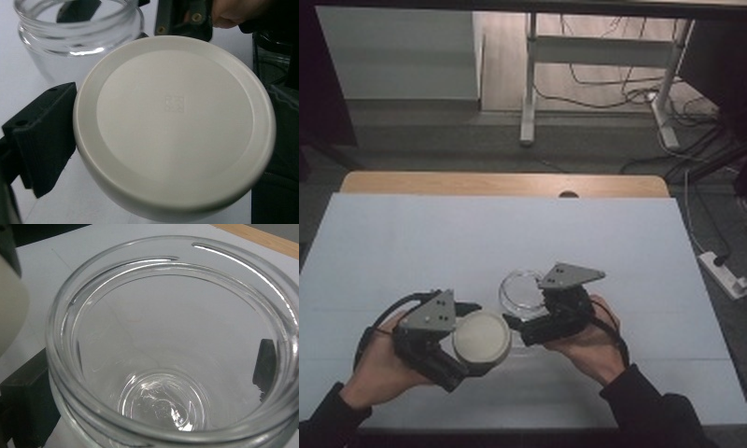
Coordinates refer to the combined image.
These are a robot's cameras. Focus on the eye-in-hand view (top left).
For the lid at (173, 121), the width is 8.0cm.
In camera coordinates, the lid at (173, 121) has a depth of 8.3cm.
